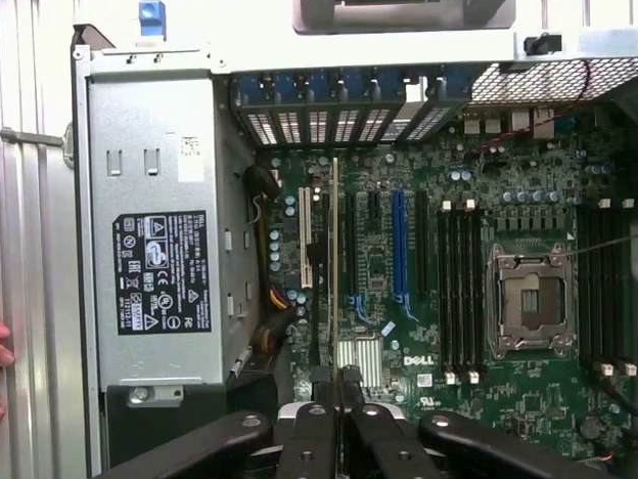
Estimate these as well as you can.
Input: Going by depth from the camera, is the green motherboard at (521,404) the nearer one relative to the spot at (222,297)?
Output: no
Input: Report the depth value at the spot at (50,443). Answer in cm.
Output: approximately 37.0 cm
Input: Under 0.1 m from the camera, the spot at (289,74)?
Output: no
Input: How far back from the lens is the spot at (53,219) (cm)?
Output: approximately 37.0 cm
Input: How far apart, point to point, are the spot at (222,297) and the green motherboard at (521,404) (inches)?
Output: approximately 11.6 in
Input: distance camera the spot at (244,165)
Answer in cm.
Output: approximately 30.6 cm
